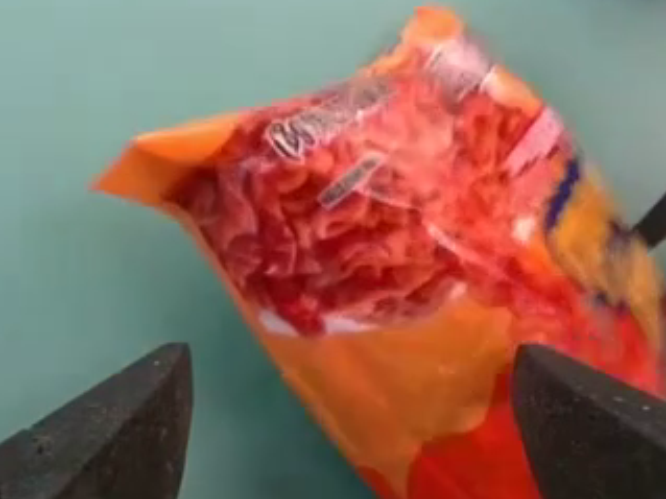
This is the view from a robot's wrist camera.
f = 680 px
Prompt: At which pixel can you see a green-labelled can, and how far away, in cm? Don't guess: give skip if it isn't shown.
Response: skip

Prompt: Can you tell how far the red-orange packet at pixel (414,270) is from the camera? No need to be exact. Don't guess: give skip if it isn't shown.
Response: ~12 cm

